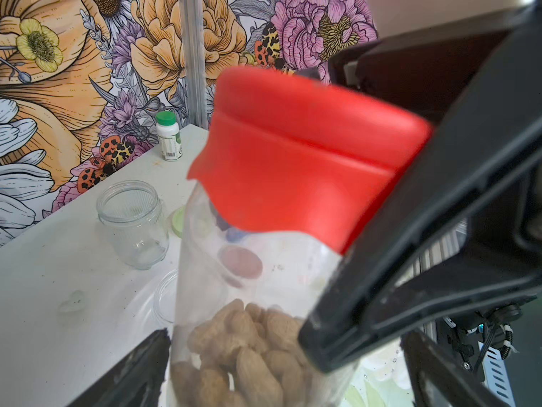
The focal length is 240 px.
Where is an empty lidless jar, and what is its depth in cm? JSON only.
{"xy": [133, 223], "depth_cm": 33.2}
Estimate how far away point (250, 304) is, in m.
0.064
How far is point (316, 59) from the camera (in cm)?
57.6
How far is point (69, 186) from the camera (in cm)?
48.6
